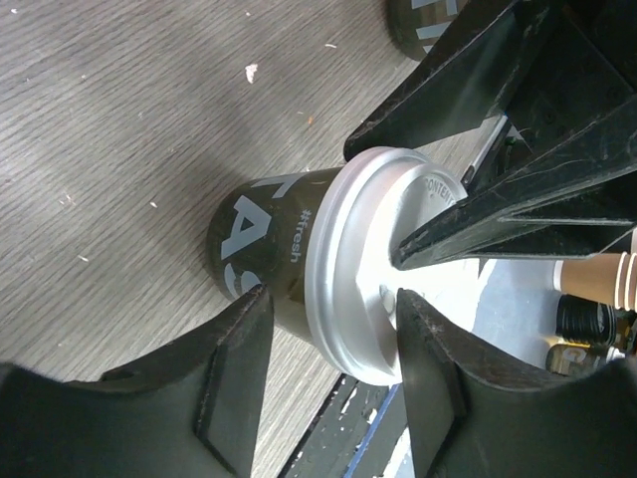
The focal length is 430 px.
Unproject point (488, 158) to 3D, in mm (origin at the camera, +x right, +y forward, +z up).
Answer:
(176, 437, 83)

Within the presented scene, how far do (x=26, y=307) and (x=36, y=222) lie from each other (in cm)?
3.0

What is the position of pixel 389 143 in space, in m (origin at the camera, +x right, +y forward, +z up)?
(0.028, 0.166, 0.037)

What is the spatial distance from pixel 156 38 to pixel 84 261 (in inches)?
3.73

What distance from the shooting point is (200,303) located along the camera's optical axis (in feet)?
0.679

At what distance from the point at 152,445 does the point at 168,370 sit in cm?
1.9

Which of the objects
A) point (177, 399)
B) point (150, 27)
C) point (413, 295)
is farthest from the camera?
point (150, 27)

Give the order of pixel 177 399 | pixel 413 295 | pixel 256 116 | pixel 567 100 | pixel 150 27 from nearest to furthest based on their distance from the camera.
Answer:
pixel 177 399
pixel 413 295
pixel 567 100
pixel 150 27
pixel 256 116

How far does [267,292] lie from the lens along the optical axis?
0.137 meters

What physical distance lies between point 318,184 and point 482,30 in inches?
2.91

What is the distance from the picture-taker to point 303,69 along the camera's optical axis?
0.241 meters

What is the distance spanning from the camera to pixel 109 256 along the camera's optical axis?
174 millimetres

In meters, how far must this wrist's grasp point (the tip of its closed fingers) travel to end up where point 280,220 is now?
0.033

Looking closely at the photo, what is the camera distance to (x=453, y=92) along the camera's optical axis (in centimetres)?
15.5

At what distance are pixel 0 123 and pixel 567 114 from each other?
0.647ft

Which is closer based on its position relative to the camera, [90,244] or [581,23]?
[581,23]

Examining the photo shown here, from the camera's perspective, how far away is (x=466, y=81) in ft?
0.501

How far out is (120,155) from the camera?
174mm

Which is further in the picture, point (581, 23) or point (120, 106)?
point (120, 106)

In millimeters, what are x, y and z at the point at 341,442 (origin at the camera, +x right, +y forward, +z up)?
(17, 300, -143)

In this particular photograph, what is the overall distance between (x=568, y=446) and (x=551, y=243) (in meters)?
0.131

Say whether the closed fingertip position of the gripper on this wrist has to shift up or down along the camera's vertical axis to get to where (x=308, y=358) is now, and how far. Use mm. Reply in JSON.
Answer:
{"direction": "down", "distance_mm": 55}

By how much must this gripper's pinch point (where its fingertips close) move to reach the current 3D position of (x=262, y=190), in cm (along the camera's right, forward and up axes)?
(-2.8, 3.4, 3.9)

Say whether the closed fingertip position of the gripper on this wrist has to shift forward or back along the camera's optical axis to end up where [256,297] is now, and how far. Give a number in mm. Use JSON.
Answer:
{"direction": "back", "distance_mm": 21}

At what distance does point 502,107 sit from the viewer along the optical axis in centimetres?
17.6

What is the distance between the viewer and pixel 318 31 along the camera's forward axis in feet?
0.811

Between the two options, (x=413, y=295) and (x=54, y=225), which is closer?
(x=413, y=295)
